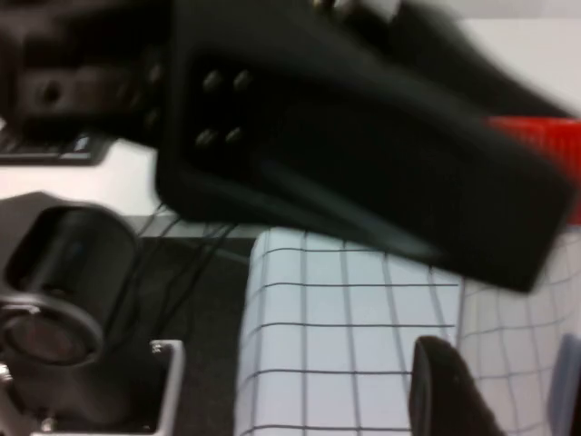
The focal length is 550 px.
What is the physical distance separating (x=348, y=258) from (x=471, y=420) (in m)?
0.425

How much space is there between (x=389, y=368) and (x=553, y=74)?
16.04 inches

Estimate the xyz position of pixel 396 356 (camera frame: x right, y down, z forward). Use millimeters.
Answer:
(87, 102, 426)

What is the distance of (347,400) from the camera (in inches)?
15.77

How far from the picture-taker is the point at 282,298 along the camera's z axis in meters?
0.472

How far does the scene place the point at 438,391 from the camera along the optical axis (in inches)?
3.53

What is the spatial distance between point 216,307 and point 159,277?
0.221ft

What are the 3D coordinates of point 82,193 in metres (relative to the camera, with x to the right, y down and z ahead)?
(-0.207, -0.031, 0.567)

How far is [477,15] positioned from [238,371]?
0.552 meters

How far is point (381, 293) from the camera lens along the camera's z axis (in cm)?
47.3

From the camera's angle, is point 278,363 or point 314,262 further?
point 314,262

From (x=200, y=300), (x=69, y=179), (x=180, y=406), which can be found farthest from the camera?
(x=69, y=179)

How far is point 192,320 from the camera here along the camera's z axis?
0.484m

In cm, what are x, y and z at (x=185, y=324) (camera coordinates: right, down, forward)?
(-8.5, 8.8, 48.1)

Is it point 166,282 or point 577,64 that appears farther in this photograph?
point 577,64

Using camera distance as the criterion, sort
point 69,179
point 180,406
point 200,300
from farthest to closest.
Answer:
point 69,179 > point 200,300 > point 180,406

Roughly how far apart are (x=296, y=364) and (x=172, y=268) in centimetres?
16.8

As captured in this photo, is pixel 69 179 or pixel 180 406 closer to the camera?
pixel 180 406

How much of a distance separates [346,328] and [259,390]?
0.290 ft

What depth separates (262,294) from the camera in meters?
0.473

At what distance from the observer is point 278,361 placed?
0.426 metres

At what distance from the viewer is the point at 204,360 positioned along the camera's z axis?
453 millimetres

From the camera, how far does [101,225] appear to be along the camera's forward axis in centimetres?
30.6
